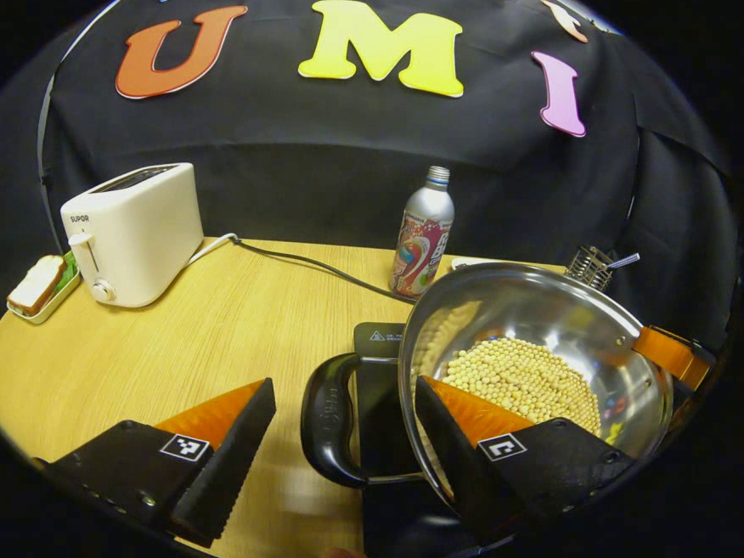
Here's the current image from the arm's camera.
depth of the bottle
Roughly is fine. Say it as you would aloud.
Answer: twenty-nine centimetres
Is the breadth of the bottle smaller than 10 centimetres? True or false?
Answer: true
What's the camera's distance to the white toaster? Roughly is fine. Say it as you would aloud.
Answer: twenty-three centimetres
